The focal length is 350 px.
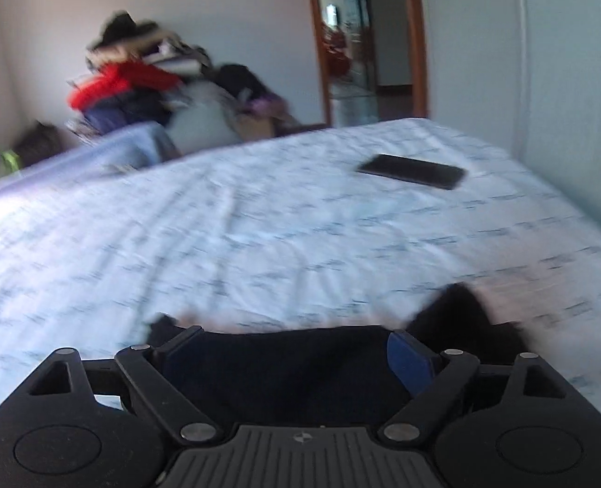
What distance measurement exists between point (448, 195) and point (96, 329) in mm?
448

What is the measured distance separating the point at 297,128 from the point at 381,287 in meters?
2.42

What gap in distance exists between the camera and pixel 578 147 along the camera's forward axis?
56.6cm

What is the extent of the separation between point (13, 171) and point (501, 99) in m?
2.80

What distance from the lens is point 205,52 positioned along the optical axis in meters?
2.23

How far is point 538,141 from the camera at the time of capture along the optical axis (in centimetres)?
72.3

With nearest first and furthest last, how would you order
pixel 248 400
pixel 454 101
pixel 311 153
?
pixel 248 400
pixel 311 153
pixel 454 101

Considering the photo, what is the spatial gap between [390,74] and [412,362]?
4329mm

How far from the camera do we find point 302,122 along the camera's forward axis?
2610 millimetres

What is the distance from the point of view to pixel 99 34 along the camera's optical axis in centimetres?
200.2

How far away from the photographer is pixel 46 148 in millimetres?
2252

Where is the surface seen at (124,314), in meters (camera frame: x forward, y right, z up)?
(0.322, -0.184, -0.074)

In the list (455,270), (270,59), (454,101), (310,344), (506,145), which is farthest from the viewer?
(270,59)

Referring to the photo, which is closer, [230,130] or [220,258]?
[220,258]

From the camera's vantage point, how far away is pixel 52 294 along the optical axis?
36.9 cm

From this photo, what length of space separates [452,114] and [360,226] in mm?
1158

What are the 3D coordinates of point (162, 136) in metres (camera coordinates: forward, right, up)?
(1.129, -0.497, 0.386)

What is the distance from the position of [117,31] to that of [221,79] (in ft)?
2.77

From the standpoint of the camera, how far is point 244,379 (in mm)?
222

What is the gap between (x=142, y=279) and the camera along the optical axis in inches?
14.58

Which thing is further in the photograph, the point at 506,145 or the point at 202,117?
the point at 202,117

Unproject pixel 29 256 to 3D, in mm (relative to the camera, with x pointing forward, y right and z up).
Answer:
(470, -478, -21)

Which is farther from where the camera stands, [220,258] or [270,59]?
[270,59]
